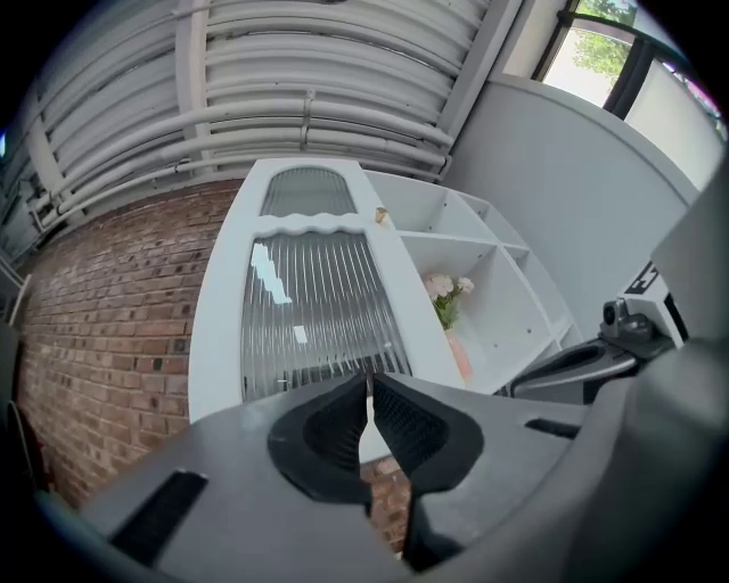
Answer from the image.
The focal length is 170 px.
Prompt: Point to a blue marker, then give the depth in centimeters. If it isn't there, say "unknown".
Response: unknown

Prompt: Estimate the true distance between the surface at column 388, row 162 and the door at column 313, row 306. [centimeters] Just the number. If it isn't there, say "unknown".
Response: 127.3

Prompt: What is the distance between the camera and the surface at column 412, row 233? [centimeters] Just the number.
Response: 34.7

